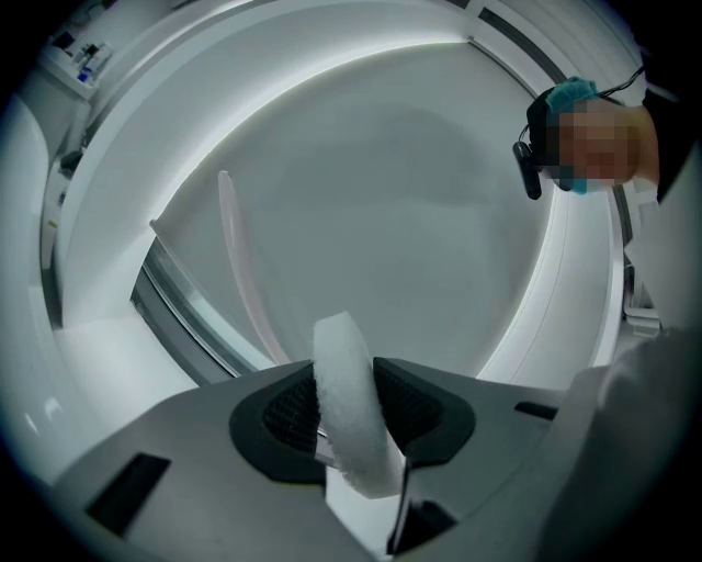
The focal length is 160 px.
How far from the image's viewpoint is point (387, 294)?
26.8cm

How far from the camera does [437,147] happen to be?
26.6cm

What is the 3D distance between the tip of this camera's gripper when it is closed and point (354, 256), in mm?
177

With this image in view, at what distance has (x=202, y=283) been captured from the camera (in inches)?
9.53

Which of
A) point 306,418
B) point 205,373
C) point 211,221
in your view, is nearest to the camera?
point 306,418

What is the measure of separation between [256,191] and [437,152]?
0.356 meters

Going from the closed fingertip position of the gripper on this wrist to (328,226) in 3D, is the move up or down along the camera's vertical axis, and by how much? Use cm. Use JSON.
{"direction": "up", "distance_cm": 13.9}

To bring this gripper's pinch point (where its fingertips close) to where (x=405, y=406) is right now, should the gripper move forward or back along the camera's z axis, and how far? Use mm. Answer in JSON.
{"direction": "back", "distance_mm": 46}

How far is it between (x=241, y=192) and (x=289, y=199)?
92 mm

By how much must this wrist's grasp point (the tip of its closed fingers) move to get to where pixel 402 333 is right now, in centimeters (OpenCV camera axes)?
(8.1, 3.8, 16.4)

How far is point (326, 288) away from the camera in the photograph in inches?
10.23

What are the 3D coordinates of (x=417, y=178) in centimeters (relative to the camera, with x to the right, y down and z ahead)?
(12.2, -18.7, 26.4)

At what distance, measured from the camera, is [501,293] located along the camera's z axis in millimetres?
288

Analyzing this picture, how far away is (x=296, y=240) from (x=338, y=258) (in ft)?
0.237

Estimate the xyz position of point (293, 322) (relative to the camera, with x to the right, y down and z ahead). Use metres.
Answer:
(-0.093, 0.068, 0.259)

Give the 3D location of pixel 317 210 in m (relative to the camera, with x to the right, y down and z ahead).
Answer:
(-0.053, -0.113, 0.253)

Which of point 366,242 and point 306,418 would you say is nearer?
point 306,418

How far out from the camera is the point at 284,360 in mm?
260

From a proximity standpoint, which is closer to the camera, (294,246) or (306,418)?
(306,418)

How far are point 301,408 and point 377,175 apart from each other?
320 mm

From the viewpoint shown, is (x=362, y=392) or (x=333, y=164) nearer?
(x=362, y=392)

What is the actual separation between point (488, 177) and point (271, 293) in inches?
20.26

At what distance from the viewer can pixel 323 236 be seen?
256 mm

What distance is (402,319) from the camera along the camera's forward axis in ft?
0.894

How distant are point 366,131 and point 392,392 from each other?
387 mm

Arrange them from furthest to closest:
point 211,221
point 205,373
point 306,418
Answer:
point 205,373
point 211,221
point 306,418

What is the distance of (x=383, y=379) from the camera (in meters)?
0.082
